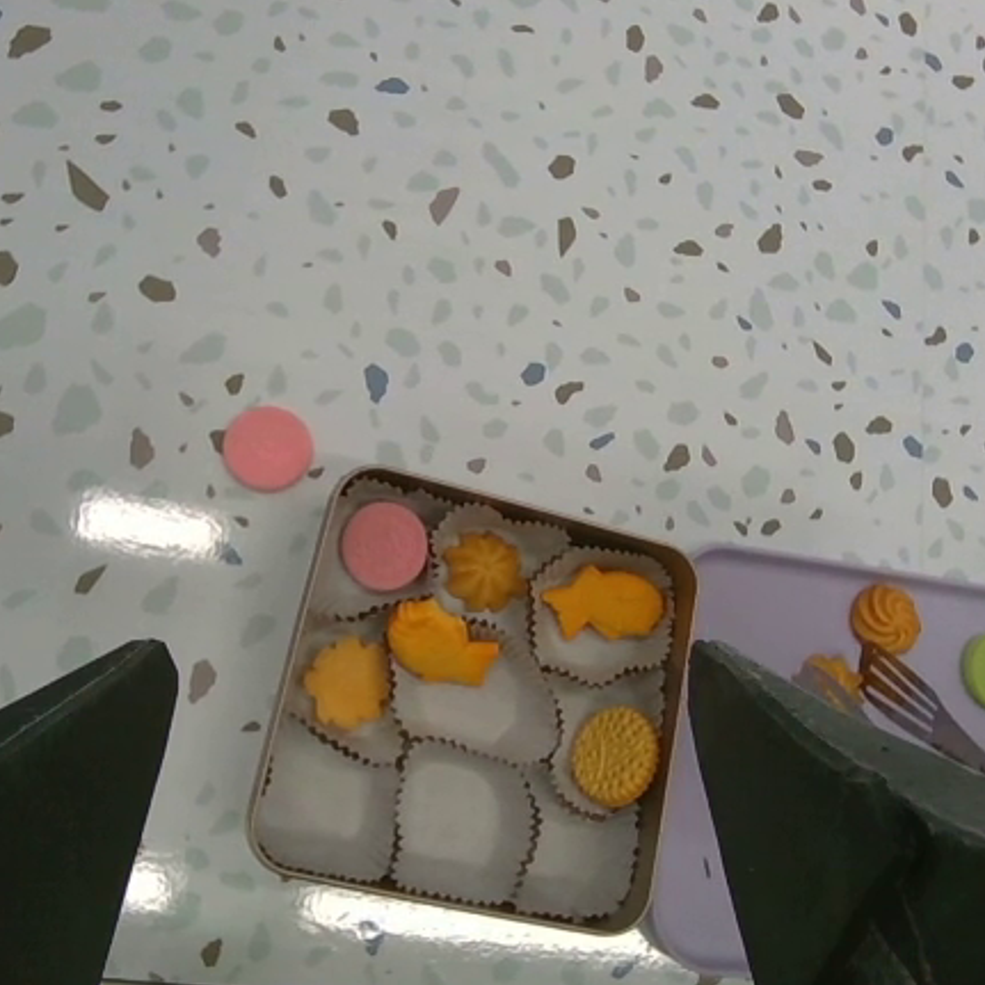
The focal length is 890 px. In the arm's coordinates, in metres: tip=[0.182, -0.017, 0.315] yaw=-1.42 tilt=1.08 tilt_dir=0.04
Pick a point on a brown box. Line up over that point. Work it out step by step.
Brown box: at (586, 535)
Spot straight below the gripper: (327, 694)
Error right in the picture ~ 0.125 m
Error up in the picture ~ 0.078 m
Picture right, in the arm's axes = (cos(yaw), sin(yaw)) = (cos(-1.42), sin(-1.42)) = (0.150, -0.989)
Picture up, in the arm's axes = (-sin(yaw), cos(yaw)) = (0.989, 0.150)
Move = error right * picture right + error up * picture up = 0.125 * (0.150, -0.989) + 0.078 * (0.989, 0.150) = (0.096, -0.112) m
New position = tip + move = (0.182, -0.017) + (0.096, -0.112) = (0.278, -0.129) m
Length of the move = sqrt(0.096**2 + (-0.112)**2) = 0.148 m
Lined up already (within 0.02 m)? 0.148 >= 0.02, so no
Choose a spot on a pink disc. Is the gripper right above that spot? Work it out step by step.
Pink disc: at (382, 542)
Spot straight below the gripper: (327, 694)
Error right in the picture ~ 0.024 m
Error up in the picture ~ 0.073 m
Picture right, in the arm's axes = (cos(yaw), sin(yaw)) = (cos(-1.42), sin(-1.42)) = (0.150, -0.989)
Picture up, in the arm's axes = (-sin(yaw), cos(yaw)) = (0.989, 0.150)
Move = error right * picture right + error up * picture up = 0.024 * (0.150, -0.989) + 0.073 * (0.989, 0.150) = (0.076, -0.013) m
New position = tip + move = (0.182, -0.017) + (0.076, -0.013) = (0.258, -0.030) m
Length of the move = sqrt(0.076**2 + (-0.013)**2) = 0.077 m
Lined up (within 0.02 m)? 0.077 >= 0.02, so no
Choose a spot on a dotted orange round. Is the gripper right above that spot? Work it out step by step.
Dotted orange round: at (615, 748)
Spot straight below the gripper: (327, 694)
Error right in the picture ~ 0.140 m
Error up in the picture ~ -0.026 m
Picture right, in the arm's axes = (cos(yaw), sin(yaw)) = (cos(-1.42), sin(-1.42)) = (0.150, -0.989)
Picture up, in the arm's axes = (-sin(yaw), cos(yaw)) = (0.989, 0.150)
Move = error right * picture right + error up * picture up = 0.140 * (0.150, -0.989) + (-0.026) * (0.989, 0.150) = (-0.005, -0.142) m
New position = tip + move = (0.182, -0.017) + (-0.005, -0.142) = (0.177, -0.159) m
Length of the move = sqrt((-0.005)**2 + (-0.142)**2) = 0.142 m
Lined up (within 0.02 m)? 0.142 >= 0.02, so no
